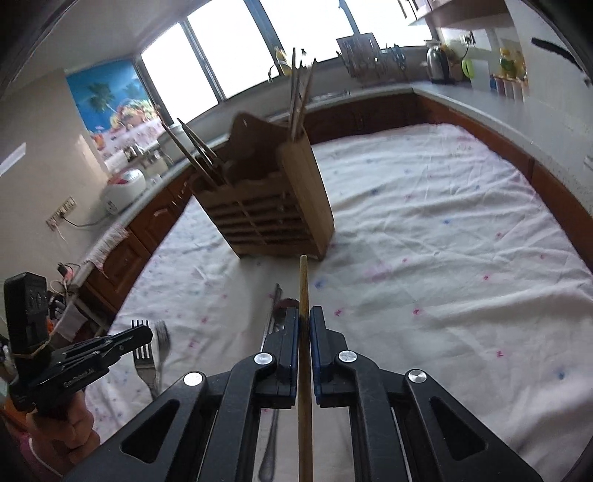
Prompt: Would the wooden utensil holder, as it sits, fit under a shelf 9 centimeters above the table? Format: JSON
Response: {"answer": false}

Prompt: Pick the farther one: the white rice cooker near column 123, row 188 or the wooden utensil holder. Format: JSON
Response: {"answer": "white rice cooker"}

